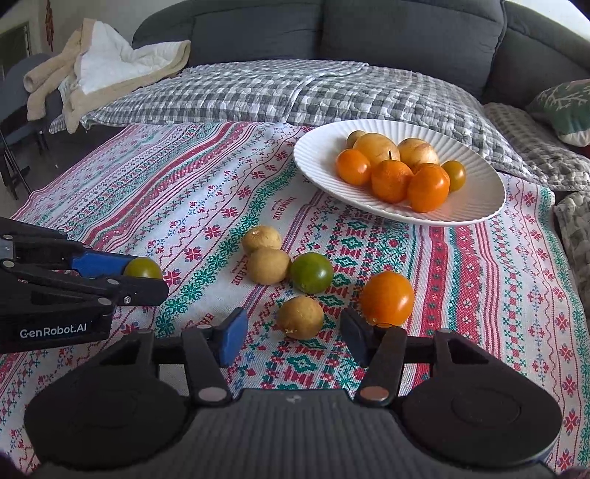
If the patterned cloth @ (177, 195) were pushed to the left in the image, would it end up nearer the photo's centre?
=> no
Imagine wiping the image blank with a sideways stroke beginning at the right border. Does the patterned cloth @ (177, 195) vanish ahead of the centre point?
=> no
